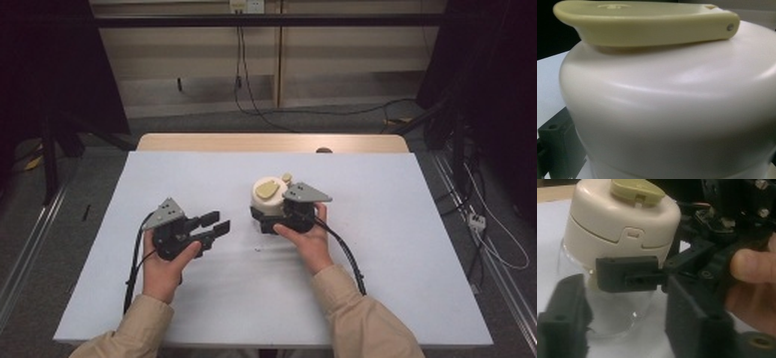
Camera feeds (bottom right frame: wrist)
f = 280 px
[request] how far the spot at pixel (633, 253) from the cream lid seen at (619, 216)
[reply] 1.0 in.
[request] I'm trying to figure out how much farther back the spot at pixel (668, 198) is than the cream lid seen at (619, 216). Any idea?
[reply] 1.4 in.
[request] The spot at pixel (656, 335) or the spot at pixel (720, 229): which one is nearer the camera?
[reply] The spot at pixel (720, 229).
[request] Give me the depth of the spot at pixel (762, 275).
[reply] 7.4 in.
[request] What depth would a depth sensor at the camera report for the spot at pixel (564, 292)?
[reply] 3.5 in.
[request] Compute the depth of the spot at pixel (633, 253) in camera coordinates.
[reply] 7.1 in.
